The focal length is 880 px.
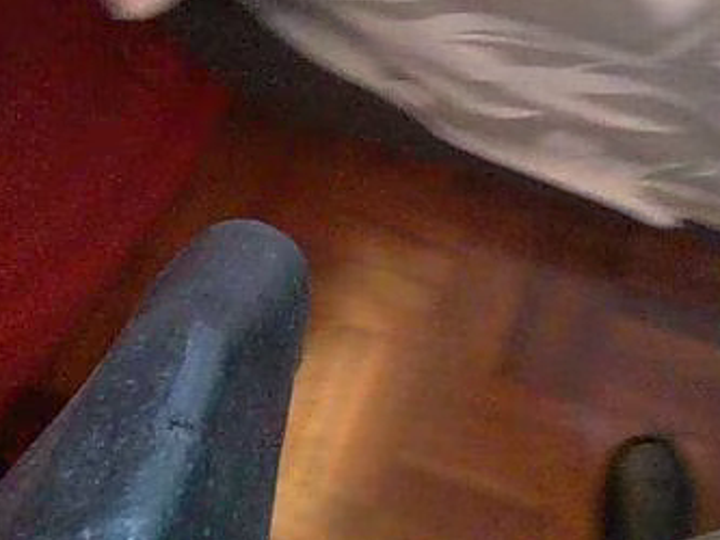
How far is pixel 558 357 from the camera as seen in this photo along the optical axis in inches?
25.87

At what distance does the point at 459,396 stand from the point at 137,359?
603 millimetres

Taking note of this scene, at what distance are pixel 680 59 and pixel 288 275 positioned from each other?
0.297m

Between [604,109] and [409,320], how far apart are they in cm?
30.5

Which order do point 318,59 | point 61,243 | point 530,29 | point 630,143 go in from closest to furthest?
point 530,29 → point 630,143 → point 318,59 → point 61,243

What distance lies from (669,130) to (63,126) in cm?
34.3

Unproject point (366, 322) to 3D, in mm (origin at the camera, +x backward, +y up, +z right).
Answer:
(-677, -40, 5)

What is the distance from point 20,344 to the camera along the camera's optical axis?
0.604 metres

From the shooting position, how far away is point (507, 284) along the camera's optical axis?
0.670m

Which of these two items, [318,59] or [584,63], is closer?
[584,63]

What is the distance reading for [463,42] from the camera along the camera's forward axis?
388 mm

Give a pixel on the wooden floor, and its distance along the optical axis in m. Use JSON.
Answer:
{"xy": [422, 528], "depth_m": 0.650}

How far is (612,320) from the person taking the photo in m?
0.657

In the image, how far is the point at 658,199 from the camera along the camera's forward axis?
0.486 m

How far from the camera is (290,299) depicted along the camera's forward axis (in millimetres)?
93

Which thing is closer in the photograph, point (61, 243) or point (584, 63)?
point (584, 63)

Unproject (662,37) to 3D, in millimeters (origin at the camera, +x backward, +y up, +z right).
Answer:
(-332, 93, 120)

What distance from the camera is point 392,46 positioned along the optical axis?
42.6cm
